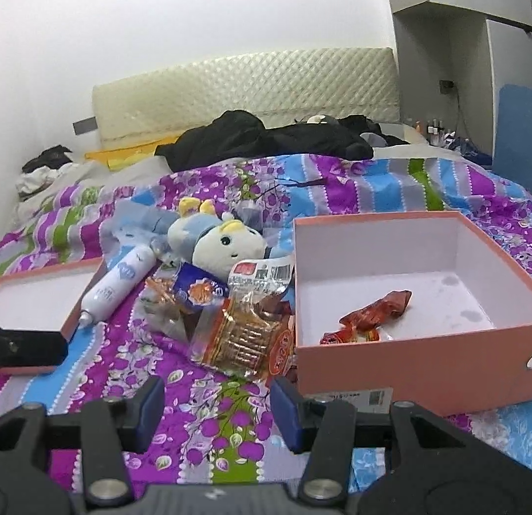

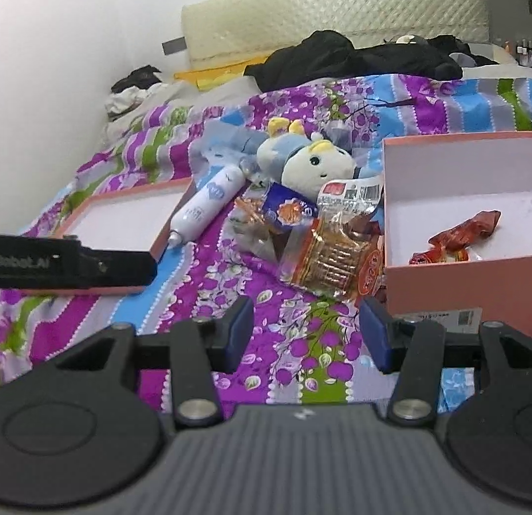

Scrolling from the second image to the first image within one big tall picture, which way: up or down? up
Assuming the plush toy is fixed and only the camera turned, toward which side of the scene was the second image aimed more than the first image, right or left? left
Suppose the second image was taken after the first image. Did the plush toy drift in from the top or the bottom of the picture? the bottom
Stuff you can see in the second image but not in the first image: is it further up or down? down
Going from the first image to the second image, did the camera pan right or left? left
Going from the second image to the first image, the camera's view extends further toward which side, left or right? right
